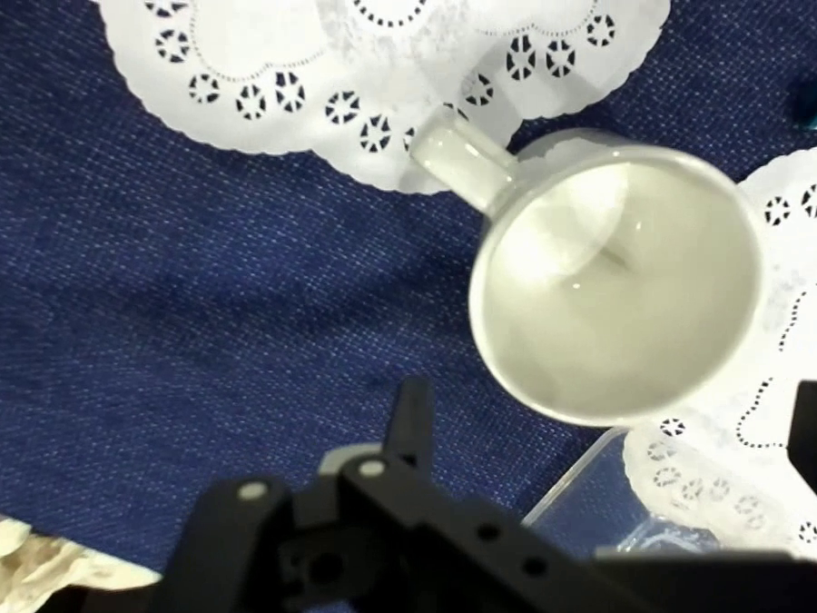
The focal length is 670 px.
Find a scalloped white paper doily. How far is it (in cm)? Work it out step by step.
Pixel: (271, 75)
Opposite edges: (138, 96), (604, 96)
Size in pixels = 604 − 138 = 466 px
Actual size ≈ 17.9 cm
Distance from the camera = focal length × actual size / size in pixels = 670 × 17.9 / 466 = 25.7 cm
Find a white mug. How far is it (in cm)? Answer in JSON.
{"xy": [618, 291], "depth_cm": 26.9}
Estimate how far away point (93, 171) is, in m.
0.267
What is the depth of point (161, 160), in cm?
26.6
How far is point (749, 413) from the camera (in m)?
0.342
